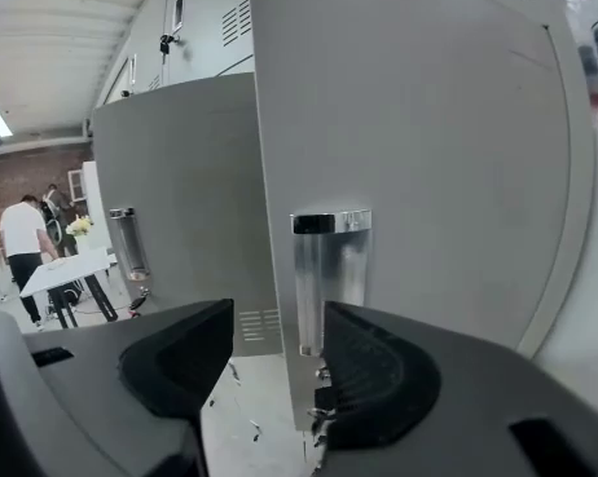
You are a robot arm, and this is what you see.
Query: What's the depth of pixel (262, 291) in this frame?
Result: About 27.1 centimeters.
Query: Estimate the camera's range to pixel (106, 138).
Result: About 16.3 centimeters.
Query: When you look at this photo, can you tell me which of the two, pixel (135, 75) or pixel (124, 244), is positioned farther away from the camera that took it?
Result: Pixel (135, 75).
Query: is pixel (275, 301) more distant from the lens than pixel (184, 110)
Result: Yes.
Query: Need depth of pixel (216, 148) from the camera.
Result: About 19.9 centimeters.
